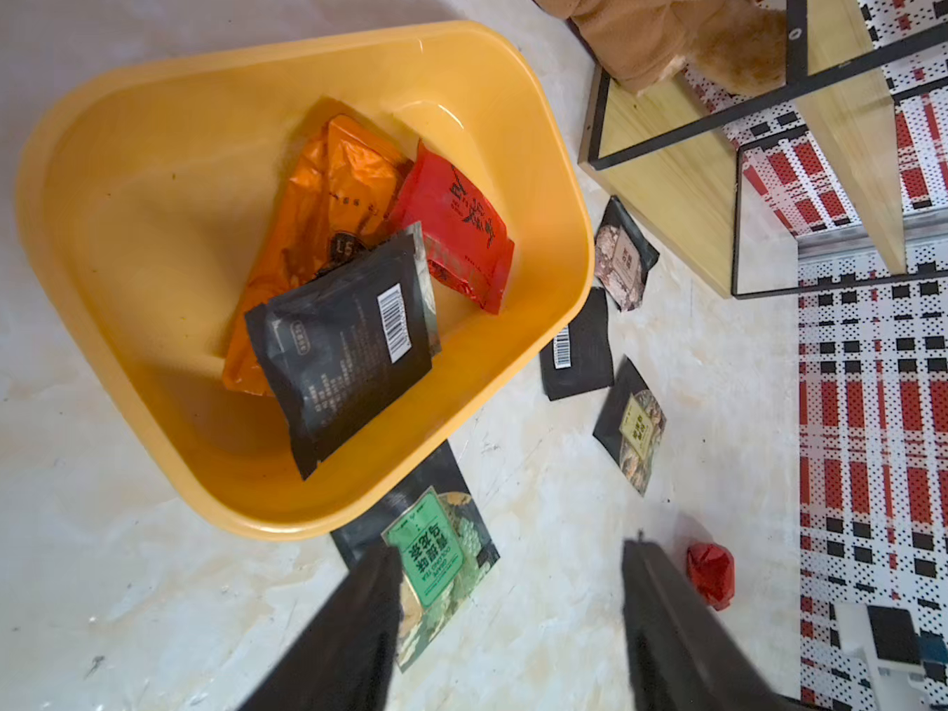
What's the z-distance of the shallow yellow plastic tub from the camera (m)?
The shallow yellow plastic tub sits about 0.197 metres away.
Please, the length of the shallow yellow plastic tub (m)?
It comes to about 0.243 metres.
